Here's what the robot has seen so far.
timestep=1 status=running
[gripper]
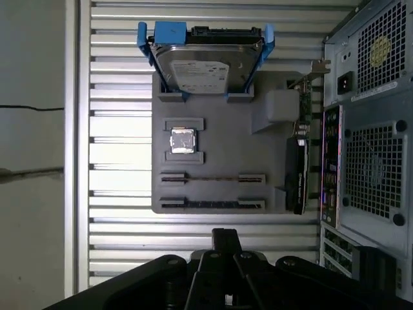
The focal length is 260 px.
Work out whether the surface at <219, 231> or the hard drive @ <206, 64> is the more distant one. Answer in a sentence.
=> I'd go with the hard drive @ <206, 64>.
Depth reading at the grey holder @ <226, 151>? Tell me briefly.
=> Looks like 364 millimetres.
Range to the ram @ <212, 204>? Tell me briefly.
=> Roughly 363 millimetres.
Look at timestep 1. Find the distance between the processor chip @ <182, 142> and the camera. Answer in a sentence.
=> It's about 352 millimetres away.
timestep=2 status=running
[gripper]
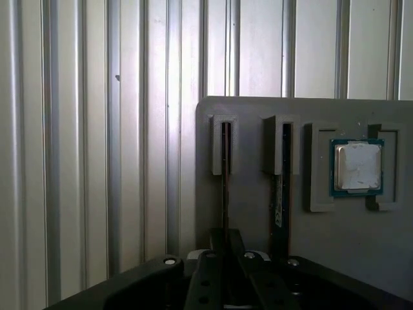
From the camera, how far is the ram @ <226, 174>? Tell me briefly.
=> Roughly 155 millimetres.
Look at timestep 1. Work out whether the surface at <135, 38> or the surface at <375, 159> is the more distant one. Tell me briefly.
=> Looks like the surface at <135, 38>.
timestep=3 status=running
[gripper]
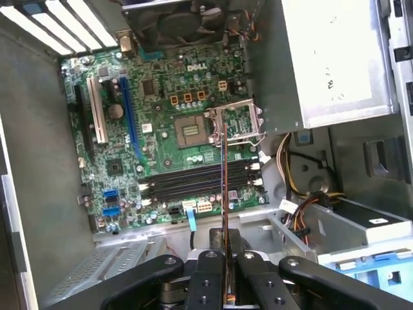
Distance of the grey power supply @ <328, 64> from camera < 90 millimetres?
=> No.
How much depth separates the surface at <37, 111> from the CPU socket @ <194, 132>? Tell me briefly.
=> About 66 millimetres.
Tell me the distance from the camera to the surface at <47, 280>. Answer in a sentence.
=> I'd estimate 250 millimetres.
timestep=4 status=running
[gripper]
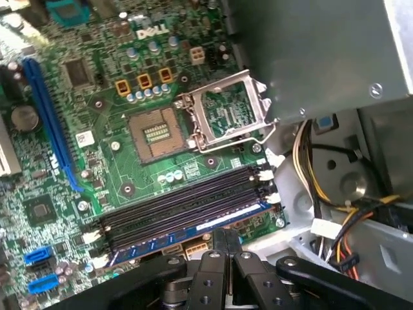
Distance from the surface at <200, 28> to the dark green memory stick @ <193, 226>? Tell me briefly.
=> About 171 millimetres, straight-line.
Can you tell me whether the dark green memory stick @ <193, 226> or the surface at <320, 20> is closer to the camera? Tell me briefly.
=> Closer: the surface at <320, 20>
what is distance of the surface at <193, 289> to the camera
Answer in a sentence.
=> I'd say 83 millimetres.
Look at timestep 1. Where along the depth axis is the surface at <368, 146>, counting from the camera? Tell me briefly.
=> Roughly 263 millimetres from the viewpoint.
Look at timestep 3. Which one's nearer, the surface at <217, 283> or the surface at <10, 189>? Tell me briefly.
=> Closer: the surface at <217, 283>
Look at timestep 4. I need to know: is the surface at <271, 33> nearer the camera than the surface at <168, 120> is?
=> Yes.
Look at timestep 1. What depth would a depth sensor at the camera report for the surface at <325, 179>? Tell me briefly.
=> About 352 millimetres.
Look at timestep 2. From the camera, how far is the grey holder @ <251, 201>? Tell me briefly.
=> About 167 millimetres.
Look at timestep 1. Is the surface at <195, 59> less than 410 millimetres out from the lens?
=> Yes.
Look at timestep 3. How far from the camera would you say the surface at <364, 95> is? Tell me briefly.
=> Close to 210 millimetres.
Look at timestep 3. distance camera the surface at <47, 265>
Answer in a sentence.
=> The surface at <47, 265> sits about 255 millimetres away.
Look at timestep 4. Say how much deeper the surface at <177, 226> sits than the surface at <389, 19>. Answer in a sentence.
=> The gap is 128 millimetres.
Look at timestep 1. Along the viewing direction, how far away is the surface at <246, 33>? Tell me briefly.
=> About 217 millimetres.
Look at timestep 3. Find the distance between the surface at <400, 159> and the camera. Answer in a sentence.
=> The surface at <400, 159> sits about 211 millimetres away.
